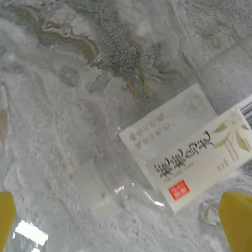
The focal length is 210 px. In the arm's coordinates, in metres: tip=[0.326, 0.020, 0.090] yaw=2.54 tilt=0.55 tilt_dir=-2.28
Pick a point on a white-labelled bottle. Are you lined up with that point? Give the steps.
White-labelled bottle: at (189, 152)
Spot straight below the gripper: (110, 178)
Offset right in the picture ≈ 0.045 m
Offset up in the picture ≈ 0.023 m
Picture right, in the arm's axes = (cos(yaw), sin(yaw)) = (cos(2.54), sin(2.54)) = (-0.824, 0.566)
Picture up, in the arm's axes = (-sin(yaw), cos(yaw)) = (-0.566, -0.824)
Move = offset right · picture right + offset up · picture up = 0.045 · (-0.824, 0.566) + 0.023 · (-0.566, -0.824) = (-0.050, 0.007) m
Goal = tip + move = (0.326, 0.020) + (-0.050, 0.007) = (0.276, 0.027) m
Length of the move = √((-0.050)² + 0.007²) = 0.050 m
Lined up (within 0.02 m)? 0.050 ≥ 0.02, so no
